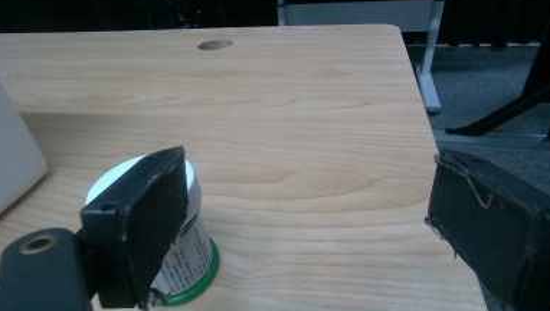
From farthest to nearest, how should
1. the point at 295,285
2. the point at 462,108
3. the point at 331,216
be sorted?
the point at 462,108 > the point at 331,216 > the point at 295,285

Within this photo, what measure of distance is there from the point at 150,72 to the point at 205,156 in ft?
0.65

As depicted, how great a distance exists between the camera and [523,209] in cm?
6.2

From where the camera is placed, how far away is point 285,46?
40.7 centimetres

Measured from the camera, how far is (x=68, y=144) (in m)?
0.25

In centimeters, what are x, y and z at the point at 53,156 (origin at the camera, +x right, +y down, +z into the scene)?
(-17.1, 0.1, 24.1)

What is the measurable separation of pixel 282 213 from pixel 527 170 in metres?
1.21

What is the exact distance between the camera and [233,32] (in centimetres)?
48.2

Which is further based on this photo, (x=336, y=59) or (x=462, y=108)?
(x=462, y=108)

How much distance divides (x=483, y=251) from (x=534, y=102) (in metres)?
1.29

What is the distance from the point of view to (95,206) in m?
0.07

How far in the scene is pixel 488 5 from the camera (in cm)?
165.8

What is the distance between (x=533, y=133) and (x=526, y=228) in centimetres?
146.8

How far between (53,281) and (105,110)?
0.28 m

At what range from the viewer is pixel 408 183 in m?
0.19

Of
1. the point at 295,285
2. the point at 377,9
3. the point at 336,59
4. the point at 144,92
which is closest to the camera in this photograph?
the point at 295,285

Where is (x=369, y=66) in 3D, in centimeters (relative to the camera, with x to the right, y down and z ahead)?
(10.0, -9.4, 33.1)

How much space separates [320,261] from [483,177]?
0.09 metres

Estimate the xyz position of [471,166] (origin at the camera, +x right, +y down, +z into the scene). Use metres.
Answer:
(0.050, 0.003, 0.078)

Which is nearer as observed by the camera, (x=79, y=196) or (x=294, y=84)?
(x=79, y=196)

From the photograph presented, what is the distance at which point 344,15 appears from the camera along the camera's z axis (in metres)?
1.21

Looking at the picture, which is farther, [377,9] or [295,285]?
[377,9]

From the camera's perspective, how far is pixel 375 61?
0.34 meters
